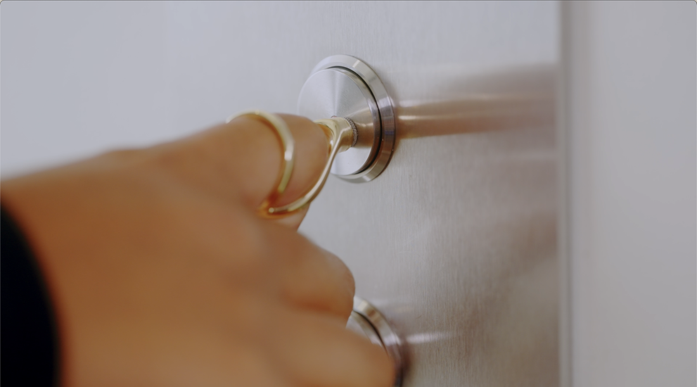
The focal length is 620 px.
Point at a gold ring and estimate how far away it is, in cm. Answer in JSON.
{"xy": [286, 154], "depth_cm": 12.8}
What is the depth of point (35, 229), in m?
0.099
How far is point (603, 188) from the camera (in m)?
0.137
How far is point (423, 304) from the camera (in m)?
0.176
